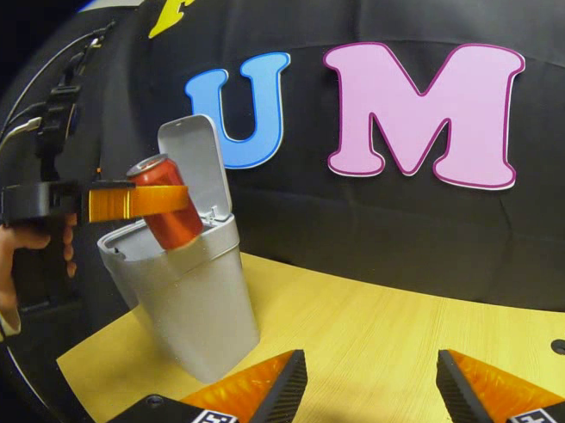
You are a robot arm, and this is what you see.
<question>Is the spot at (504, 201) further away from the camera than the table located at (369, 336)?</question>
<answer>no</answer>
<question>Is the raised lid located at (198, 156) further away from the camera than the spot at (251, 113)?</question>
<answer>no</answer>
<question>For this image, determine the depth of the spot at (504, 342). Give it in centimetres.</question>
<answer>34 cm</answer>
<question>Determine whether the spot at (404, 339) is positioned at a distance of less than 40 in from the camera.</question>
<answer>yes</answer>
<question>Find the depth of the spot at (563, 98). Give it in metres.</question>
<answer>0.23 m</answer>
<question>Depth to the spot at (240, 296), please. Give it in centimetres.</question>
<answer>45 cm</answer>
